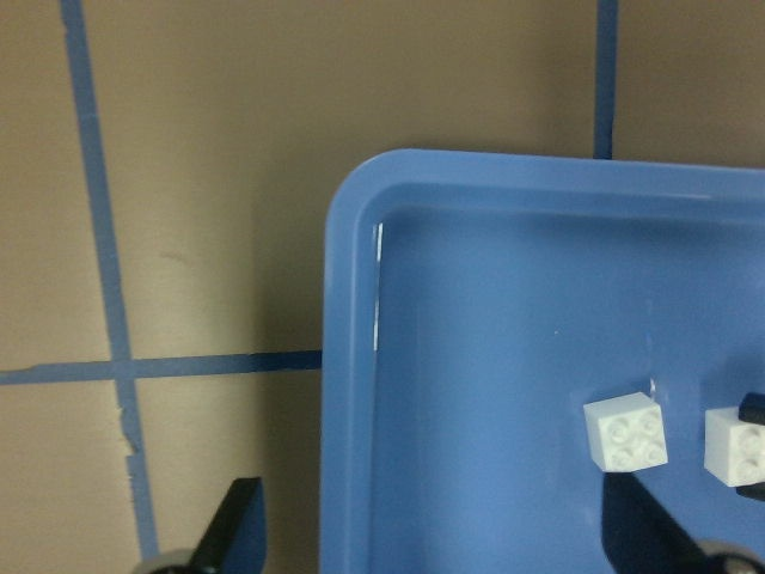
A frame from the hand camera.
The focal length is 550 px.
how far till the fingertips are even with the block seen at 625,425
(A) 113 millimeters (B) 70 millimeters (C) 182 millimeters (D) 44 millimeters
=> (A) 113 millimeters
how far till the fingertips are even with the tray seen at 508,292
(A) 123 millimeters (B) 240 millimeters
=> (A) 123 millimeters
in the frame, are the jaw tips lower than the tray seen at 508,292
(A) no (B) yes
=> (B) yes
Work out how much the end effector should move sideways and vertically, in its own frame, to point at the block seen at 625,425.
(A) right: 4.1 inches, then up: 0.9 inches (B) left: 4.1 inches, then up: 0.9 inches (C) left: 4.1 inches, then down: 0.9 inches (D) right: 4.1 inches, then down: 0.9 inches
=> (D) right: 4.1 inches, then down: 0.9 inches
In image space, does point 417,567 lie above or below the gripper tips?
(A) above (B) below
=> (B) below
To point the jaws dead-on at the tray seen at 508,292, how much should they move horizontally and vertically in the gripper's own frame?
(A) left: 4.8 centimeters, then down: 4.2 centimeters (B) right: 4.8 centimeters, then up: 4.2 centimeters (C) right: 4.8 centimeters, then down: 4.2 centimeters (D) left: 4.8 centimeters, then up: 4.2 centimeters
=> (B) right: 4.8 centimeters, then up: 4.2 centimeters
